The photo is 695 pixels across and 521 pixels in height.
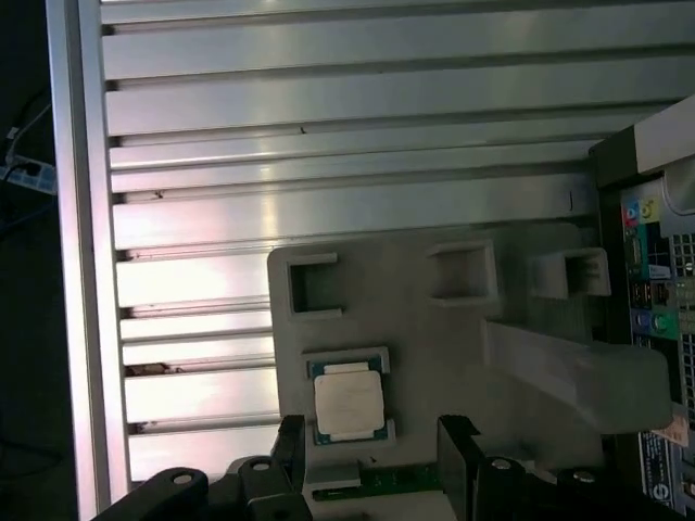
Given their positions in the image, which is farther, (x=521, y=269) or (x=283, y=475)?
(x=521, y=269)

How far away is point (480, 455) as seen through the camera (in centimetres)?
11.8

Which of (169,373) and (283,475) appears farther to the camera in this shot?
(169,373)

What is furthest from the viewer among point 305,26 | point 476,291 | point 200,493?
point 305,26

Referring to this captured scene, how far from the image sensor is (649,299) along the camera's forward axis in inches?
10.44

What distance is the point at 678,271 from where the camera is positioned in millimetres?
242

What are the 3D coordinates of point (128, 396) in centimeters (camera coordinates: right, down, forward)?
(-14.9, 8.9, 29.2)

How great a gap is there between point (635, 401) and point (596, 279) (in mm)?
126

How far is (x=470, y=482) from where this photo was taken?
0.367 feet

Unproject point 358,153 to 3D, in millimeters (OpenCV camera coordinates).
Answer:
(9, -79, 301)

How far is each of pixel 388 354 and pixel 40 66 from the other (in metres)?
1.32

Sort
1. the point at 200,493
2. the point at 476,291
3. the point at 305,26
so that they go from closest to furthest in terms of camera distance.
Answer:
the point at 200,493 < the point at 476,291 < the point at 305,26

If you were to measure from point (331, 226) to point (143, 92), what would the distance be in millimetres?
161

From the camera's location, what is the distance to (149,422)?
296 millimetres

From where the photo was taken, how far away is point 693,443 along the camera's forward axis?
240mm

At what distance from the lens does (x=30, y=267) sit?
3.584 feet

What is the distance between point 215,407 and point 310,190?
0.16 metres

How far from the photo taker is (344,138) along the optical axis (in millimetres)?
300

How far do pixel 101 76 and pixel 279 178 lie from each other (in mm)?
144

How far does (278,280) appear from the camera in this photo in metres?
0.29

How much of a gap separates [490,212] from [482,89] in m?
0.09

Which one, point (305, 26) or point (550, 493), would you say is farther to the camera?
point (305, 26)

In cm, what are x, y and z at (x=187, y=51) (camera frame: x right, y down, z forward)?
(-11.1, -15.1, 29.9)
